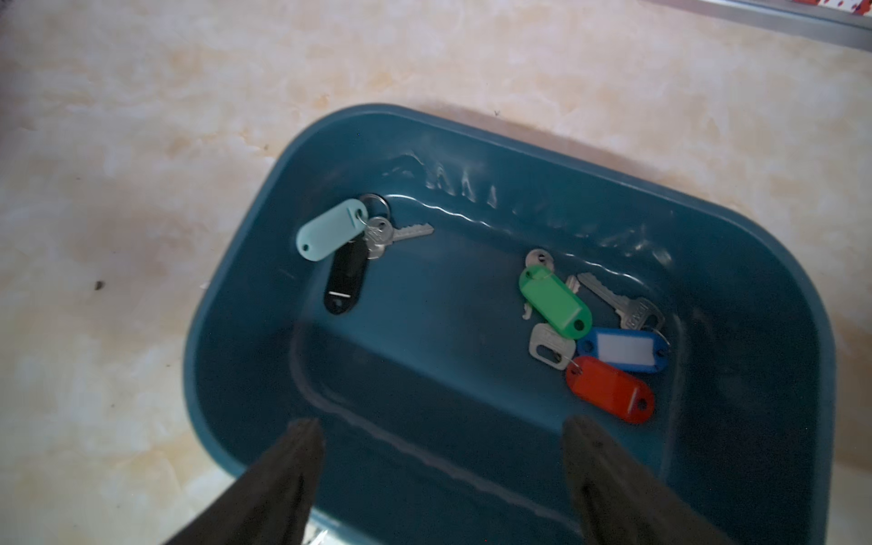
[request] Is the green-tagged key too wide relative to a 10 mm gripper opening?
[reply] yep
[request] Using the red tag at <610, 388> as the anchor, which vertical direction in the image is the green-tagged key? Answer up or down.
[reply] up
